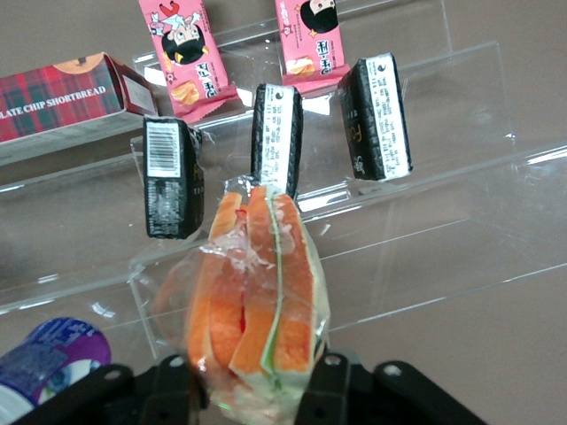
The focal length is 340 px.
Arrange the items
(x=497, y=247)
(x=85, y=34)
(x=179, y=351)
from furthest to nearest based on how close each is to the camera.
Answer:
(x=497, y=247), (x=85, y=34), (x=179, y=351)

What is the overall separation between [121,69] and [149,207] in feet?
0.370

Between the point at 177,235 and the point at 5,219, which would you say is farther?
the point at 5,219

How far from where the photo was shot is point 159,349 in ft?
0.716

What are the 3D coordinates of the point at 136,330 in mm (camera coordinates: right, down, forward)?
(-98, 77, 220)

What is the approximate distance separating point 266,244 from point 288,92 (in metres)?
0.104

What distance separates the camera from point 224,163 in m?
0.328

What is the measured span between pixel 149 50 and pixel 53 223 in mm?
197

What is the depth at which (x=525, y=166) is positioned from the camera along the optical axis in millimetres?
358

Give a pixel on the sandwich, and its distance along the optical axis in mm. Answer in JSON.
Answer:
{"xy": [260, 297], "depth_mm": 122}

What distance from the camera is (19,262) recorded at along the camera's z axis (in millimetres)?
342

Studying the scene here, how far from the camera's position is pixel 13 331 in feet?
0.694

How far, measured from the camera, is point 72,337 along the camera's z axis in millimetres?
190

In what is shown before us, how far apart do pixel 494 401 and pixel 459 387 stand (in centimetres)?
4.6

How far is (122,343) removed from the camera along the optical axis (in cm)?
21.8

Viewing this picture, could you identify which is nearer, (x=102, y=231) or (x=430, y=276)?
(x=102, y=231)

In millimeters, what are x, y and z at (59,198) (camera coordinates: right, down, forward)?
(-227, -14, 337)

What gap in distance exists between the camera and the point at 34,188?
13.17 inches
